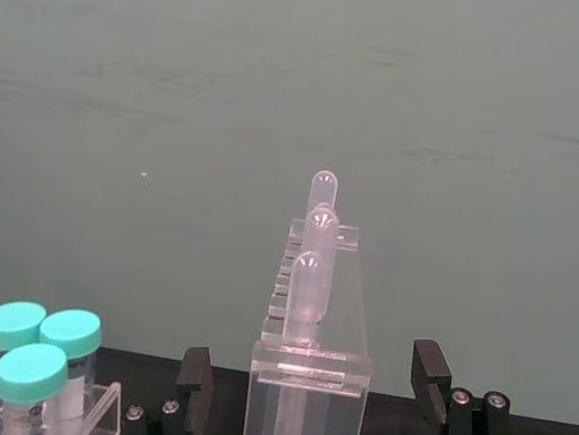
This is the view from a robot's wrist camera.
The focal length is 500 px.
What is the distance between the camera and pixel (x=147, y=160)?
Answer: 800 millimetres or so.
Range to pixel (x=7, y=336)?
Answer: 290 millimetres.
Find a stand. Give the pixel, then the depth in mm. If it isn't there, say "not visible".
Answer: (x=311, y=300), 200 millimetres
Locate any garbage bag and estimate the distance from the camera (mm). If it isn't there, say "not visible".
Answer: not visible
